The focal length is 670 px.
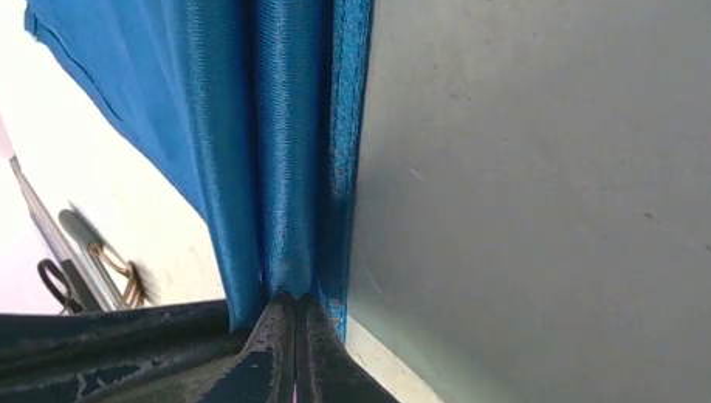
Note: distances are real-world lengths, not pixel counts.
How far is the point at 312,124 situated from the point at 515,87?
1.74 inches

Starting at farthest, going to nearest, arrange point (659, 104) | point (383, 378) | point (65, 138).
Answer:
1. point (65, 138)
2. point (383, 378)
3. point (659, 104)

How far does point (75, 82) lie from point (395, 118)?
228mm

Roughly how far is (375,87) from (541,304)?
4.2 centimetres

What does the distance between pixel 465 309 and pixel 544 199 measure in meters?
0.031

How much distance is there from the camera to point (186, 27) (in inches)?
4.61

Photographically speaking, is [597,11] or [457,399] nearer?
[597,11]

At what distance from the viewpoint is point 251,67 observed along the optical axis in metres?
0.120

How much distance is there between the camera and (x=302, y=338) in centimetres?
11.4

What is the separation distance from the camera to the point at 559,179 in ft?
0.278

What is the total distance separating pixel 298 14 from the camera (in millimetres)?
107

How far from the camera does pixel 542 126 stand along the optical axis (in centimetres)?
8.4

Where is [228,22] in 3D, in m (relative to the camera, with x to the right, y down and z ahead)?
(-0.022, -0.031, 0.115)

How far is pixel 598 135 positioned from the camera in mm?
78

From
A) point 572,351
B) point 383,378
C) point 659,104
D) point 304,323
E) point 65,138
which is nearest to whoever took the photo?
point 659,104

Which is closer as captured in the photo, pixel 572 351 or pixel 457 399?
pixel 572 351

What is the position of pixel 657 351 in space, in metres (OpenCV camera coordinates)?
(0.036, 0.018, 0.082)

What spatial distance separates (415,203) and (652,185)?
0.044 meters

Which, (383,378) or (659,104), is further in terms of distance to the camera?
(383,378)

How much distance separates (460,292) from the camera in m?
0.111

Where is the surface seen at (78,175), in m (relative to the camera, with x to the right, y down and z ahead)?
(-0.167, -0.015, 0.390)

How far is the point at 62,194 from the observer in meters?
0.475
